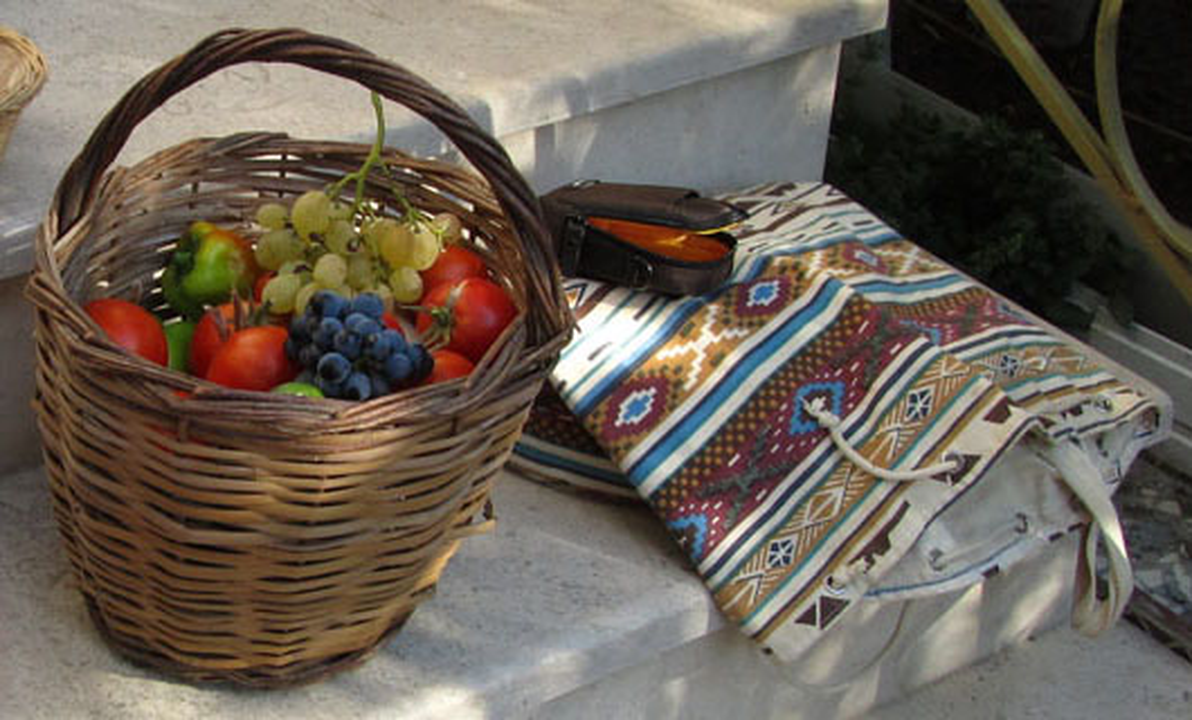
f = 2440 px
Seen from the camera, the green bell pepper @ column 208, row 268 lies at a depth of 173.8 centimeters.
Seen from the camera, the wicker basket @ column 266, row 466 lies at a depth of 151.5 centimeters.
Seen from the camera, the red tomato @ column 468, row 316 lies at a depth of 171.0 centimeters.
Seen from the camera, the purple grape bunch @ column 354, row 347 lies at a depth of 158.2 centimeters.
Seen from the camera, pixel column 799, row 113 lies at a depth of 241.5 centimeters.
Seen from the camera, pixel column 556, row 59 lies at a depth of 220.6 centimeters.
